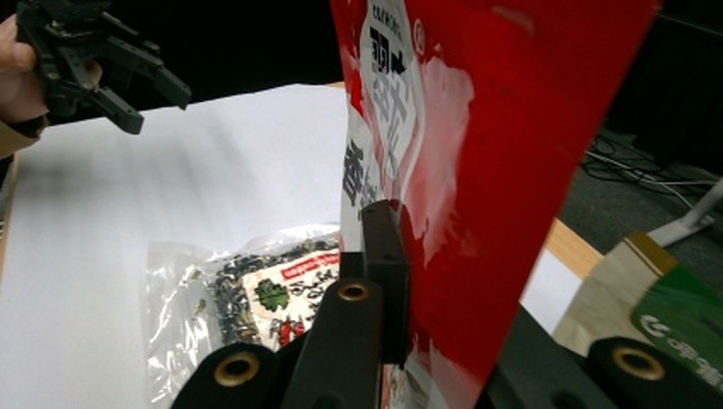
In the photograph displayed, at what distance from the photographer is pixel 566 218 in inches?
57.10

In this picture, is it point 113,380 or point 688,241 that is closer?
point 113,380

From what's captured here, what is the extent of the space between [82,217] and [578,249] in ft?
1.835

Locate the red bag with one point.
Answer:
(476, 154)

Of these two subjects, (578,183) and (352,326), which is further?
(578,183)

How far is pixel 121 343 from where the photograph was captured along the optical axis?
30.4 cm

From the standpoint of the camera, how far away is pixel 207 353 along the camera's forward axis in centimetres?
30.1

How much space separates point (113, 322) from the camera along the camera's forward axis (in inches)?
12.45

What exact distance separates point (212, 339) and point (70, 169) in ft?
1.052

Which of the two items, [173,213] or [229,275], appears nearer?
[229,275]

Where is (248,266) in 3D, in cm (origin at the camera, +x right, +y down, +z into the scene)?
(-10.5, 5.8, 34.5)

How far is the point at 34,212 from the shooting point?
401mm

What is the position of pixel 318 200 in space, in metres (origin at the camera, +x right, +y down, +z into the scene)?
(-0.051, -0.005, 0.446)

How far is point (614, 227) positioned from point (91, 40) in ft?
5.485

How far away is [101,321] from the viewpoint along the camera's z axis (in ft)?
1.041

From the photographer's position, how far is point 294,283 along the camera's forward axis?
33.6 cm

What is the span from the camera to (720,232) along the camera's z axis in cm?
143.6

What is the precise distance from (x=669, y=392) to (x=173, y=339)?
13.29 inches
